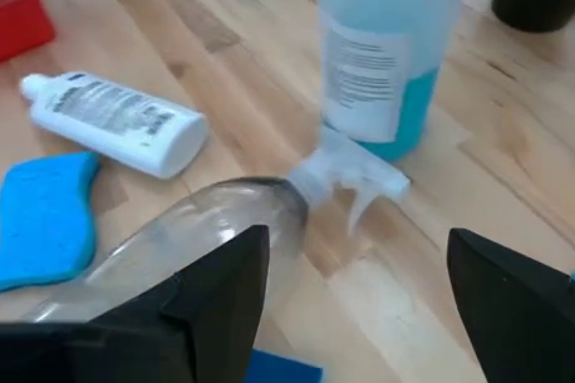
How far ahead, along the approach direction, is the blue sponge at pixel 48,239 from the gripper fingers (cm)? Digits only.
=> 16
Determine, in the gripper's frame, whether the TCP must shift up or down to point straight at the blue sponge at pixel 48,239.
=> down
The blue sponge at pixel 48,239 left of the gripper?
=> yep
